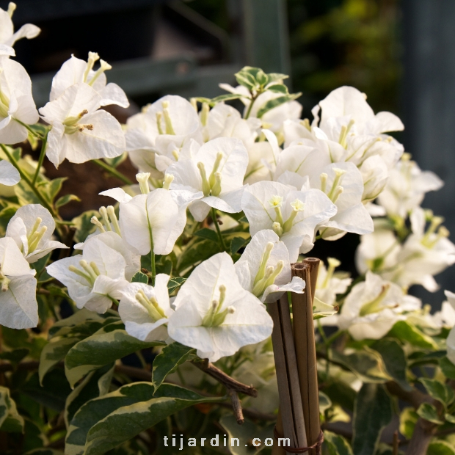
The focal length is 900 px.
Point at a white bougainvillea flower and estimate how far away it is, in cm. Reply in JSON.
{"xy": [217, 311], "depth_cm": 45.3}
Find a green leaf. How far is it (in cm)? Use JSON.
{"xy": [100, 352], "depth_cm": 50.1}
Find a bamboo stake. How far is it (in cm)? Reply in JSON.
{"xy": [307, 348], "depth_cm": 48.0}
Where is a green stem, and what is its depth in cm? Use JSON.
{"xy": [40, 159], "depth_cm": 52.4}
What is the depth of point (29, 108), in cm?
50.2
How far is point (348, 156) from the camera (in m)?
0.536
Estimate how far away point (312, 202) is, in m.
0.487
